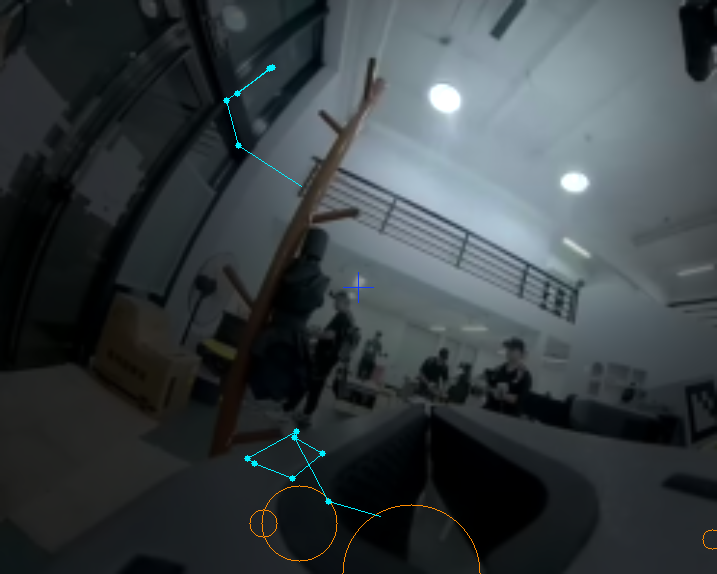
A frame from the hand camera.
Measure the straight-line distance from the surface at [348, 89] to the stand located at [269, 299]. About 4.63 m
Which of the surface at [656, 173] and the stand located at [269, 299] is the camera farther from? The surface at [656, 173]
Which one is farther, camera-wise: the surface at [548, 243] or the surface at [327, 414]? The surface at [548, 243]
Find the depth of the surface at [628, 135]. About 2.45 m
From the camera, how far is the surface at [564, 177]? About 3.52 m
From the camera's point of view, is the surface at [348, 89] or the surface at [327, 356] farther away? The surface at [348, 89]
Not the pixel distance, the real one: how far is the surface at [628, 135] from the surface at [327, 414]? About 6.39 m
